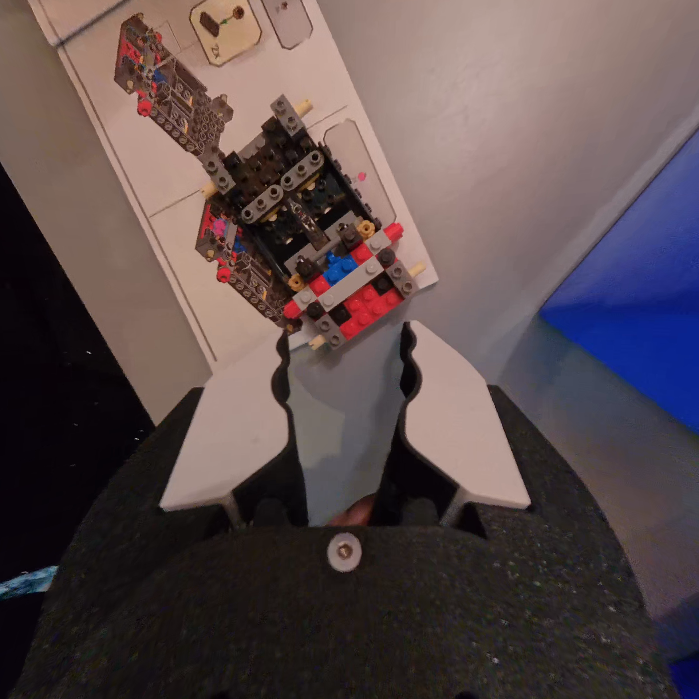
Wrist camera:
[request] the camera and the surface at (450, 458) less than 5 centimetres apart? Reply YES or NO.
[reply] NO.
[request] How much further from the camera does the surface at (20, 269) appear to be than the surface at (495, 122)? Answer in centimeters.
[reply] 3.1
[request] Is the surface at (290, 421) set back farther from the camera than the surface at (447, 599)? Reply YES or NO.
[reply] YES.
